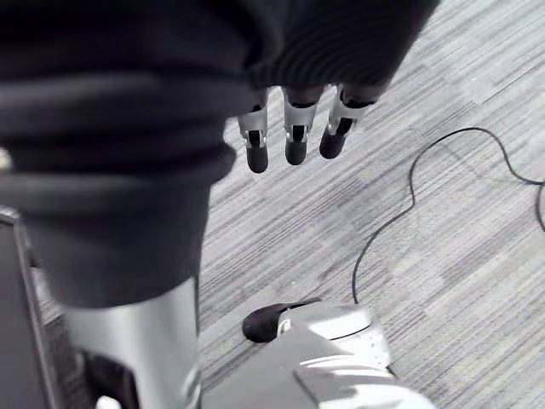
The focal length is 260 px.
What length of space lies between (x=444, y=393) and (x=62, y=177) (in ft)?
2.21

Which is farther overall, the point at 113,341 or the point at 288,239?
the point at 288,239

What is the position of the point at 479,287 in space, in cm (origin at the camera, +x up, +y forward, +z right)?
(-14.9, 53.1, 44.1)

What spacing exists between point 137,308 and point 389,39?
9.2cm

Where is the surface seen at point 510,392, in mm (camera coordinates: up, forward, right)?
(-328, 464, 454)

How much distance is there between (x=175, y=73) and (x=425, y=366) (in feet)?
2.14

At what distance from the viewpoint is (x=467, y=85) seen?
2.249 ft

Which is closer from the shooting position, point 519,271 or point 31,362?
point 31,362

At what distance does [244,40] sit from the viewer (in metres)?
0.05

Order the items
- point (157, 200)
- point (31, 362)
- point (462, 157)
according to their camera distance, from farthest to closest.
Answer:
point (462, 157), point (31, 362), point (157, 200)

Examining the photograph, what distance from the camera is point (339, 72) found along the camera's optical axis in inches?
2.56

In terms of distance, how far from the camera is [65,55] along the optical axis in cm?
3.6

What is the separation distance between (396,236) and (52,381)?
68.4cm

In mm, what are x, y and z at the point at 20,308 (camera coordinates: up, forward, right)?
(-146, 402, -385)

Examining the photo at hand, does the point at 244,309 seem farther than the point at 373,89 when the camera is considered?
Yes

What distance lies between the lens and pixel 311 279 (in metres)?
0.60

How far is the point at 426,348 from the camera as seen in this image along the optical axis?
1.691ft

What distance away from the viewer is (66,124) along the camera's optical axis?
4.0 cm

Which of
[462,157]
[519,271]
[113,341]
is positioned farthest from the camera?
[462,157]

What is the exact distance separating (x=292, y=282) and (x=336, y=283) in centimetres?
10.1

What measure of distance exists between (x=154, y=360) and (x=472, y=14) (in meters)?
1.15

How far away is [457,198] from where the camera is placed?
595 millimetres

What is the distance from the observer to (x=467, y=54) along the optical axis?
720mm
